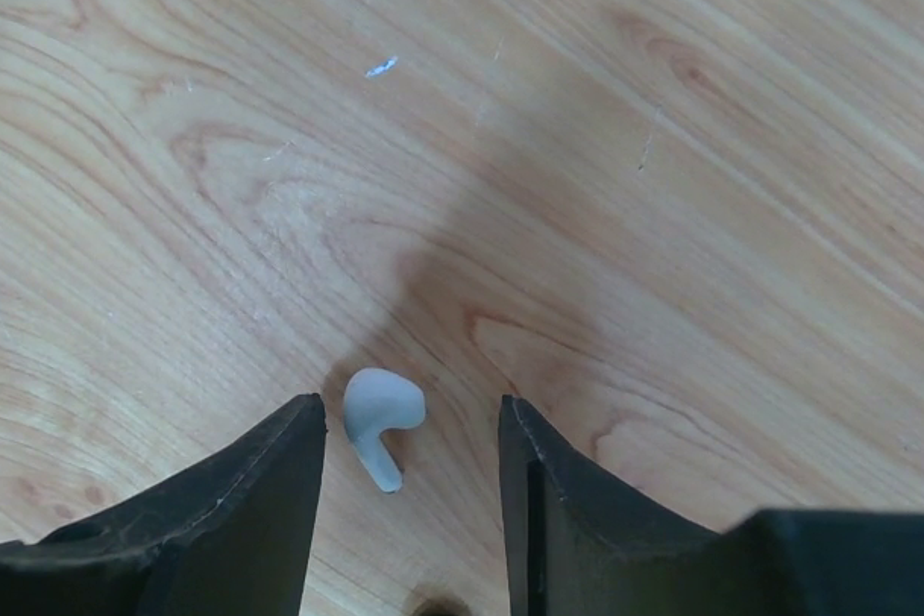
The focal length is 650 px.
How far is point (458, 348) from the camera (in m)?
0.150
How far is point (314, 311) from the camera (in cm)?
15.1
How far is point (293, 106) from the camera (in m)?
0.140
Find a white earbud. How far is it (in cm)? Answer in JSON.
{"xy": [384, 396], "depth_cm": 15.3}
